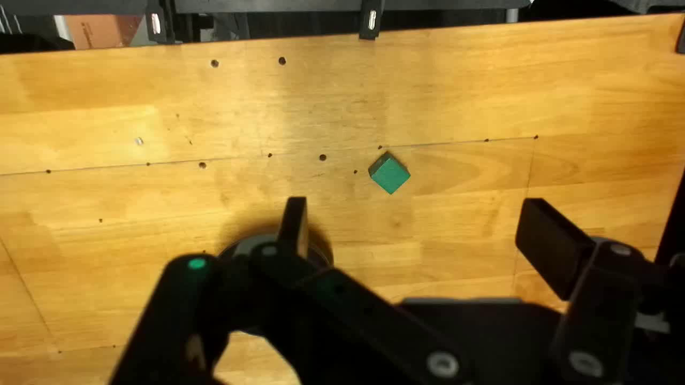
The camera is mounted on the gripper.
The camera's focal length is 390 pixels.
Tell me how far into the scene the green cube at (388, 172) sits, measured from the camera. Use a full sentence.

Looking through the camera, the green cube at (388, 172) is about 51.2 centimeters away.

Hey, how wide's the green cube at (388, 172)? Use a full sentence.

The real width of the green cube at (388, 172) is roughly 4.6 centimeters.

